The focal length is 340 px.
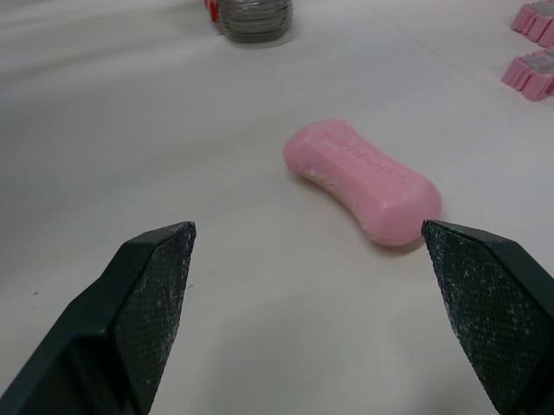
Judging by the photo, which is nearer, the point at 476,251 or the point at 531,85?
the point at 476,251

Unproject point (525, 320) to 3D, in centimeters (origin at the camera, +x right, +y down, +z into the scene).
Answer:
(4.5, 2.0, 6.1)

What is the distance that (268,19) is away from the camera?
29.4cm

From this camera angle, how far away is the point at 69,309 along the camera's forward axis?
6.0cm

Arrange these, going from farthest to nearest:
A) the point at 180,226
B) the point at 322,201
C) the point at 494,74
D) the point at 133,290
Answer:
the point at 494,74 > the point at 322,201 > the point at 180,226 > the point at 133,290

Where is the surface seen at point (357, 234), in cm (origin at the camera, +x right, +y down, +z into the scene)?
(4.0, 1.3, 17.1)

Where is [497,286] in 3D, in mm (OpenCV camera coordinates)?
(45, 16, 69)

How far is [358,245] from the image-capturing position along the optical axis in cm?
16.6

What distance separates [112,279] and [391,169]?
0.14m

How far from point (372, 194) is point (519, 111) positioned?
156mm

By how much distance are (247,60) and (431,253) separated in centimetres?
24.7

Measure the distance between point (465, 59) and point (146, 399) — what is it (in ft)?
1.05

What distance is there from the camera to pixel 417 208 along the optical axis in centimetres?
15.6

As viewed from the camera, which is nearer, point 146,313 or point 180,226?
point 146,313

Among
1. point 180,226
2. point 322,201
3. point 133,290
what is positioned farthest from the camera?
point 322,201

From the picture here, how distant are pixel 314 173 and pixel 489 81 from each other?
18.0 cm

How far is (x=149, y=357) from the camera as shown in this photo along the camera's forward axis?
0.07 metres

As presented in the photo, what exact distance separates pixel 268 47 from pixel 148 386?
298mm

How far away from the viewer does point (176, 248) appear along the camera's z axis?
87mm

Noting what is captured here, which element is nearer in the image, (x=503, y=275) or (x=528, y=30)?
(x=503, y=275)

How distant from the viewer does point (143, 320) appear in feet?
0.22

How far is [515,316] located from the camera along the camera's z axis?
6.4 cm

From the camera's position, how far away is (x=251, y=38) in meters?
0.30
